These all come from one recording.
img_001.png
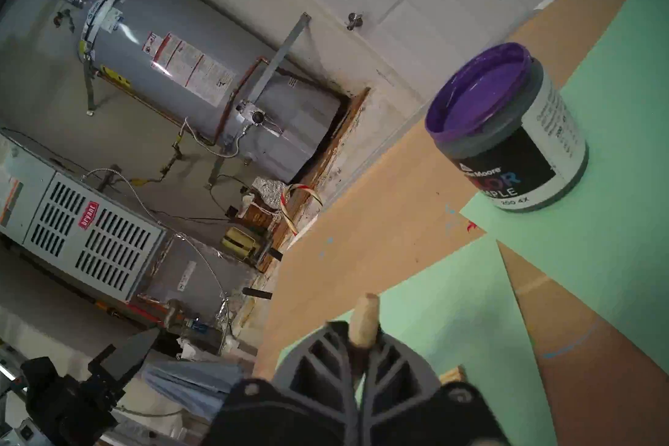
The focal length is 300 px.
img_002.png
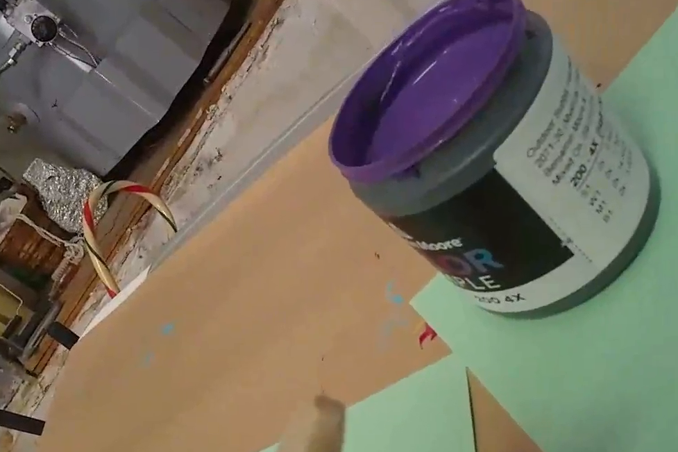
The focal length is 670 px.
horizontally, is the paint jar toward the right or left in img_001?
right
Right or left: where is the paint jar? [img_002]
right
